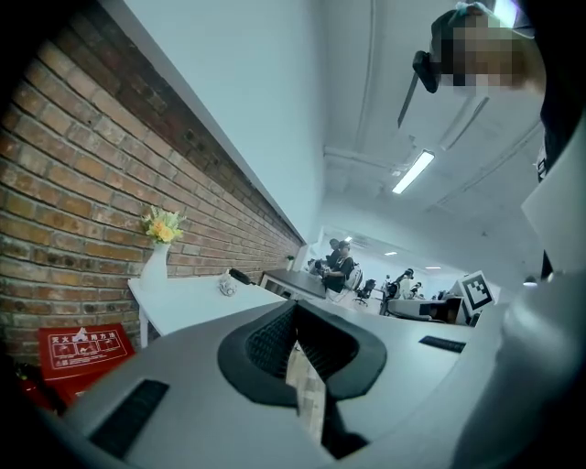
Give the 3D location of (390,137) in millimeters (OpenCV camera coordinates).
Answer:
(1433, -1454, 1575)

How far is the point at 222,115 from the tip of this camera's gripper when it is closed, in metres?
0.627

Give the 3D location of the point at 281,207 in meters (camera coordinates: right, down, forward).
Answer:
(-0.119, -0.242, 1.214)

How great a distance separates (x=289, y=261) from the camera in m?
2.491

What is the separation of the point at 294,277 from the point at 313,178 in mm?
1516

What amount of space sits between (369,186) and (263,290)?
10.327 ft

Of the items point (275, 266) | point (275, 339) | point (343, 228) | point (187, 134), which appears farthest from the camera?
point (343, 228)

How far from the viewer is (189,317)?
0.383 metres

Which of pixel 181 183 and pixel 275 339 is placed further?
pixel 181 183

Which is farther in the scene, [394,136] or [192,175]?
[394,136]

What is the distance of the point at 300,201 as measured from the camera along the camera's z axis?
1.720 metres

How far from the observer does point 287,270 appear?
2.413 m

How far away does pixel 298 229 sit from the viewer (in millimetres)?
2099

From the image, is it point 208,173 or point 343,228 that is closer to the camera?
point 208,173

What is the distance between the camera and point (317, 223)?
355.7cm

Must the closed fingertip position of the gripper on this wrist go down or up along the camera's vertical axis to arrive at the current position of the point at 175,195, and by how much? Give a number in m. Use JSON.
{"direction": "up", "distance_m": 0.215}

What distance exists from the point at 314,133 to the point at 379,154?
53.84 inches

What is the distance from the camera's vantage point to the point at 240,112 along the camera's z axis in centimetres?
44.1

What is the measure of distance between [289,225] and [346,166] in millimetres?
1802

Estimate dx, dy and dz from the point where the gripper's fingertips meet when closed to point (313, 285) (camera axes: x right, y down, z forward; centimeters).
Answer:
(26.2, 68.4, 181.2)

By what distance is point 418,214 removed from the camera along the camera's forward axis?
3028 mm

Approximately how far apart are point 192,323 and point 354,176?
332.3cm

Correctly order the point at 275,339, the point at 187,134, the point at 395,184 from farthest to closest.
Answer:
the point at 395,184, the point at 187,134, the point at 275,339

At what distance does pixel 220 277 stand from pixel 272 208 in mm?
791

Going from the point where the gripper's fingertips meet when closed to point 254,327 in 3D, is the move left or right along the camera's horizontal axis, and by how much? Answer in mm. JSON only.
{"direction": "left", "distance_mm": 31}

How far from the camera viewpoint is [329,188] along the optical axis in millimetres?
3544

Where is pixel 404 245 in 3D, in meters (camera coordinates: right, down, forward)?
(2.863, 0.300, 3.066)
